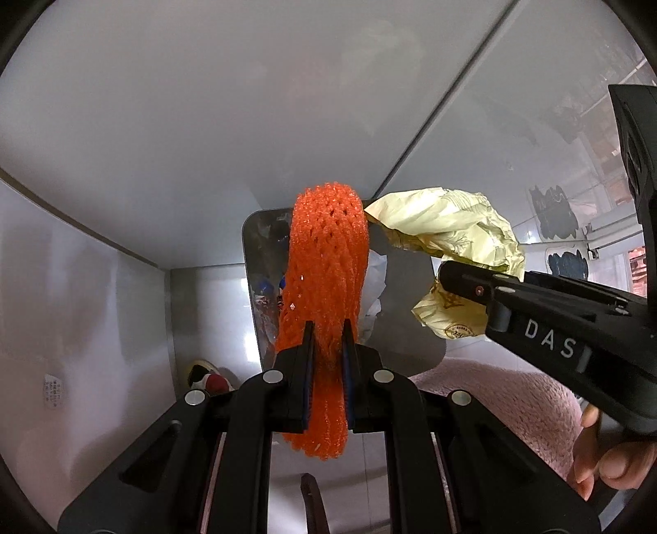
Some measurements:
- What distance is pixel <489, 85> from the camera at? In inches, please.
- Approximately 4.1 in
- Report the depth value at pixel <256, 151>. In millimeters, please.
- Approximately 171 mm
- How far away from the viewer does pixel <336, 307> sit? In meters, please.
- Approximately 0.107 m
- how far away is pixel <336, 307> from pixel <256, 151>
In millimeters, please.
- Approximately 135 mm
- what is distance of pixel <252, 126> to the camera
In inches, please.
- Approximately 5.6 in
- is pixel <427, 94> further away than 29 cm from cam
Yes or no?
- No
